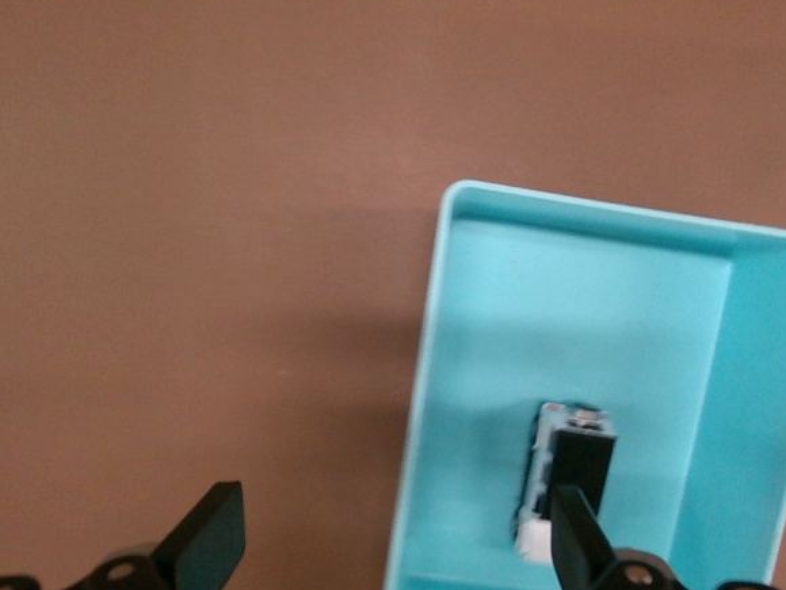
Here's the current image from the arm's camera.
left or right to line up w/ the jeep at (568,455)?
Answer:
right
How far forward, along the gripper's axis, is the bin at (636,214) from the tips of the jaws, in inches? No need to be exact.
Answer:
7
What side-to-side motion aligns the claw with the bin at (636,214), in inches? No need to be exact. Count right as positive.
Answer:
+5
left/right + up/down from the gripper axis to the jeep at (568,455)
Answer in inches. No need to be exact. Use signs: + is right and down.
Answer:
[+4, +3]
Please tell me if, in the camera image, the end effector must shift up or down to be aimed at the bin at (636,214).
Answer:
up
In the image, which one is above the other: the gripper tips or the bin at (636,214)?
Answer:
the bin at (636,214)
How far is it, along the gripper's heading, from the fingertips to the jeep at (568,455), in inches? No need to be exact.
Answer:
8
